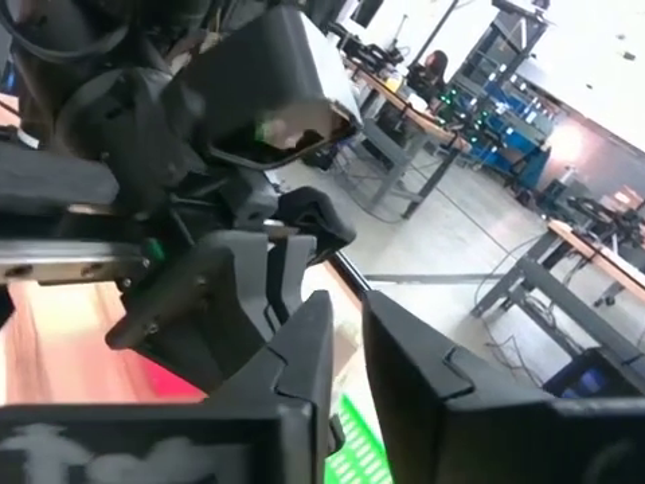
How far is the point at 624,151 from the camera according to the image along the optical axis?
4.835m

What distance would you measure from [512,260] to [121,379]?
14.707 feet

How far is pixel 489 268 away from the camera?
411.5cm

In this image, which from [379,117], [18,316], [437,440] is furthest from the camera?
[379,117]

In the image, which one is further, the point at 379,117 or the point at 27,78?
the point at 379,117

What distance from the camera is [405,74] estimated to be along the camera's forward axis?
364.7cm

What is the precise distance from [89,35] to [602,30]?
598.6cm

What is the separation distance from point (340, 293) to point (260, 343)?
18.83 inches

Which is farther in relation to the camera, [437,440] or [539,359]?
[539,359]

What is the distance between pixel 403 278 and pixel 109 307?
2678mm

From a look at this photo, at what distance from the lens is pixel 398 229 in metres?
3.672

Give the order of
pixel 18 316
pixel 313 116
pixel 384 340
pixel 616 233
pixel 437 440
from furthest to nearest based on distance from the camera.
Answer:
pixel 616 233, pixel 18 316, pixel 313 116, pixel 384 340, pixel 437 440

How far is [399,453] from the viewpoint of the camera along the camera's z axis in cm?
7.7

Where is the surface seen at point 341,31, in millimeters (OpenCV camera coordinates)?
(178, -1922, 3962)

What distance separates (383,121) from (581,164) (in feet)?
9.150

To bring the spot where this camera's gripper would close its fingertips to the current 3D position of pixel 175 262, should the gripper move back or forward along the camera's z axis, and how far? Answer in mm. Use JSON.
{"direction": "forward", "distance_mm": 23}

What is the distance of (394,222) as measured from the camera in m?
3.763

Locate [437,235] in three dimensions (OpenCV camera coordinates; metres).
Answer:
(1.067, -0.058, 4.077)

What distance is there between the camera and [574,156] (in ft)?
16.745

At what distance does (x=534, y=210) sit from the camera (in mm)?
5453

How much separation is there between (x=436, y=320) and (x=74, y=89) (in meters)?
2.739

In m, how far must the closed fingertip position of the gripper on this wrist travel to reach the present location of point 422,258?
3.401

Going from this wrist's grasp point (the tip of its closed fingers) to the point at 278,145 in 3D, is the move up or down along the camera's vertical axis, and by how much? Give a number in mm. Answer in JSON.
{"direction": "up", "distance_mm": 54}

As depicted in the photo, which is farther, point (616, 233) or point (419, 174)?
point (419, 174)

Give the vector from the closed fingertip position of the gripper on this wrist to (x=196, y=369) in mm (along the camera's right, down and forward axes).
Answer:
(-51, 26, 38)

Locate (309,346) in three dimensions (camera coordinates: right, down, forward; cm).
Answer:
(-0.2, 1.8, 7.4)

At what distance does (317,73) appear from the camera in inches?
5.56
